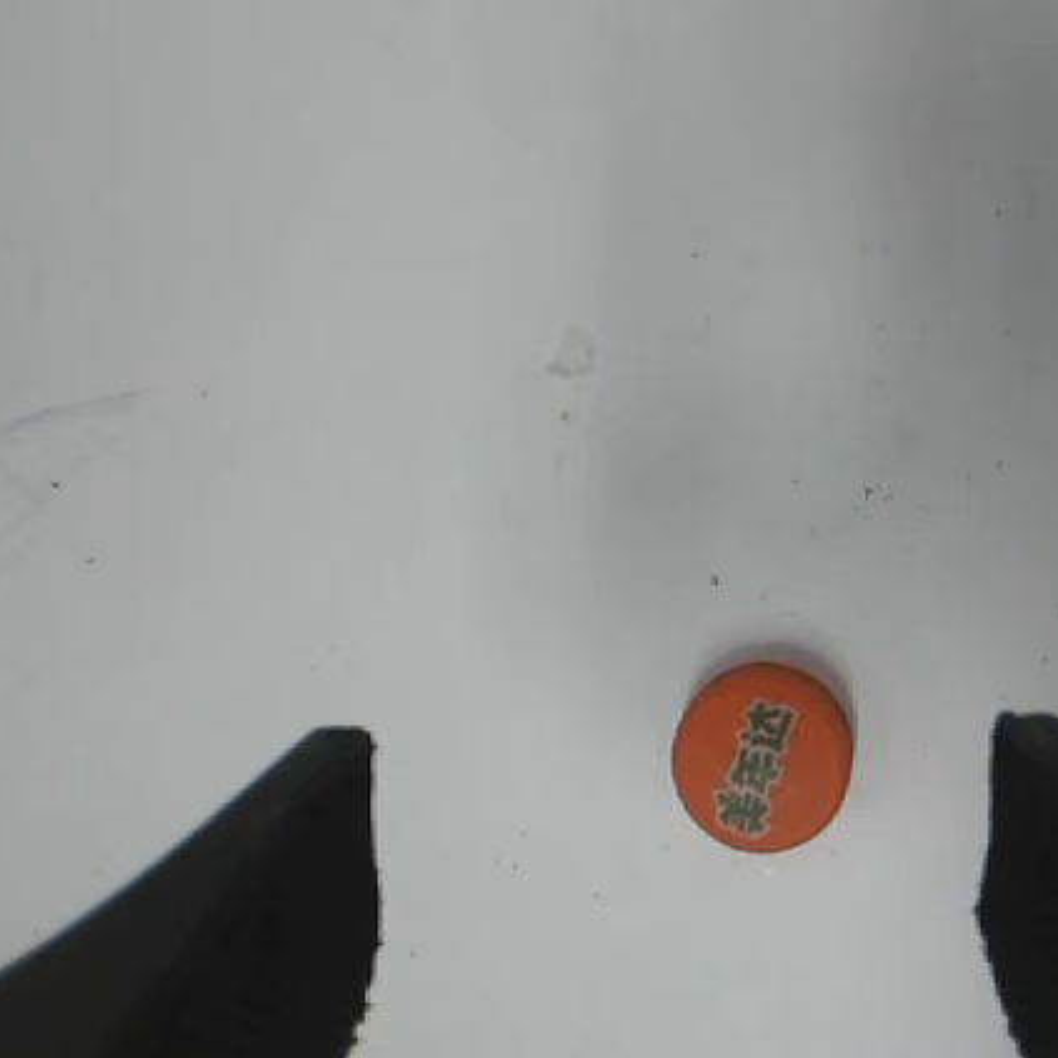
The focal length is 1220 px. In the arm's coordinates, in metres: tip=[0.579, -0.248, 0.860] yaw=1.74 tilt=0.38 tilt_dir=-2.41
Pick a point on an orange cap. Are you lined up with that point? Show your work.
Orange cap: at (766, 736)
Going straight down, the gripper lands at: (778, 658)
Error right in the image: about -0.001 m
Error up in the image: about -0.012 m
Image right, in the arm's axes = (cos(yaw), sin(yaw)) = (cos(1.74), sin(1.74)) = (-0.168, 0.986)
Image up, in the arm's axes = (-sin(yaw), cos(yaw)) = (-0.986, -0.168)
Move = error right * image right + error up * image up = -0.001 * (-0.168, 0.986) + (-0.012) * (-0.986, -0.168) = (0.012, 0.001) m
Goal = tip + move = (0.579, -0.248) + (0.012, 0.001) = (0.591, -0.247) m
Length of the move = sqrt(0.012^2 + 0.001^2) = 0.012 m
Lined up (within 0.02 m)? 0.012 < 0.02, so yes
